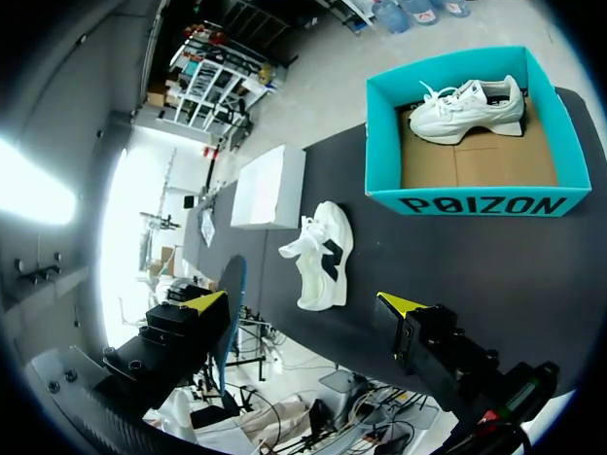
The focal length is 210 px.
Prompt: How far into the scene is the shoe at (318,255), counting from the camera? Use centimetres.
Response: 48.6

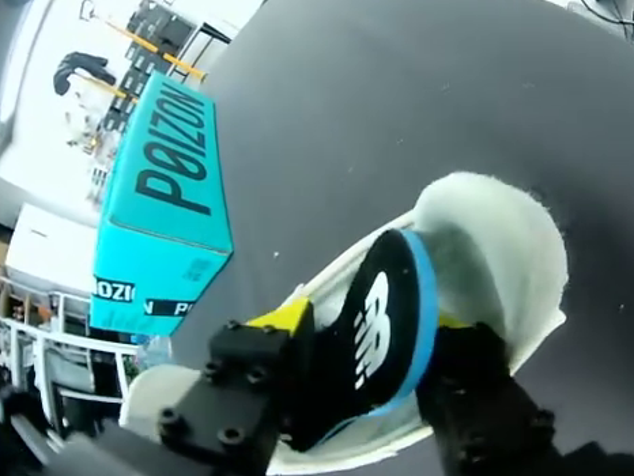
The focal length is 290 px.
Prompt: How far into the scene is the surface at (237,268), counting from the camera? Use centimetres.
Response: 32.4

